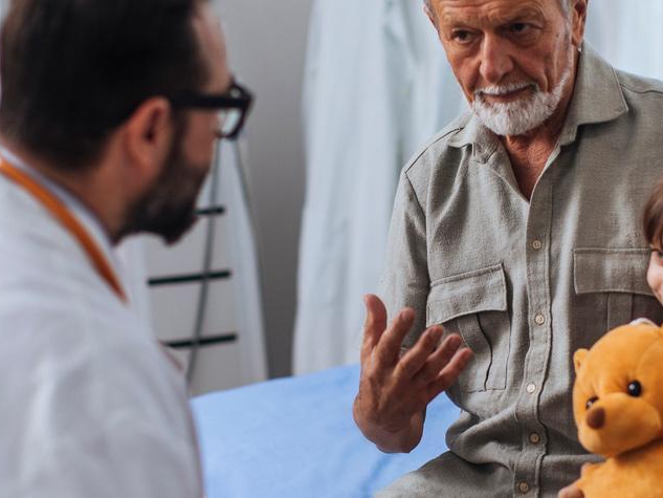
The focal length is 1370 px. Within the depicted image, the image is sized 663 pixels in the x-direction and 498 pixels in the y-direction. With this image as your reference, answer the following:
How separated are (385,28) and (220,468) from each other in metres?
1.20

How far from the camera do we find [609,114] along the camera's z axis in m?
1.67

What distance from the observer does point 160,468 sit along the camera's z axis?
1.04 m

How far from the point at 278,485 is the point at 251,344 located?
1219mm

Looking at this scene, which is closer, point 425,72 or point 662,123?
point 662,123

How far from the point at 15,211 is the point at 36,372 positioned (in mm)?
146

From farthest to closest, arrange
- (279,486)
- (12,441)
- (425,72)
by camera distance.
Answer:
(425,72) → (279,486) → (12,441)

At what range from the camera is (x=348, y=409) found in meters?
2.34

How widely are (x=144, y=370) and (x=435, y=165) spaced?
84 centimetres

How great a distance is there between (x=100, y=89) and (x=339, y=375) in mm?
1479

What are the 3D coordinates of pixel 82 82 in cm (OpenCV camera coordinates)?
(-19, -13, 108)

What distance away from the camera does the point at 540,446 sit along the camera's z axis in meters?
1.71

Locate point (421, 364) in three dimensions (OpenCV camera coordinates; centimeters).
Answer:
(11, 13, 160)

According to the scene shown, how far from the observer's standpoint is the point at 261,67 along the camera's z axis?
348cm

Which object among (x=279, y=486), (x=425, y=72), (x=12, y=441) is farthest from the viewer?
(x=425, y=72)

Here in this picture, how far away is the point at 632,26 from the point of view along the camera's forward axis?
2.68 m

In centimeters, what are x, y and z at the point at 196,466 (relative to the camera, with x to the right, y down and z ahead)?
(-11, 18, 112)

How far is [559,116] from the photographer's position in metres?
1.72

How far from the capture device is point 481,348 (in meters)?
1.80

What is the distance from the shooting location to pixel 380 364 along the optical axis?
64.3 inches

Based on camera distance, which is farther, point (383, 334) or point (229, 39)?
point (229, 39)

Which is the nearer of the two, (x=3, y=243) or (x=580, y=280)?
(x=3, y=243)

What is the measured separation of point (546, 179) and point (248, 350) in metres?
1.67
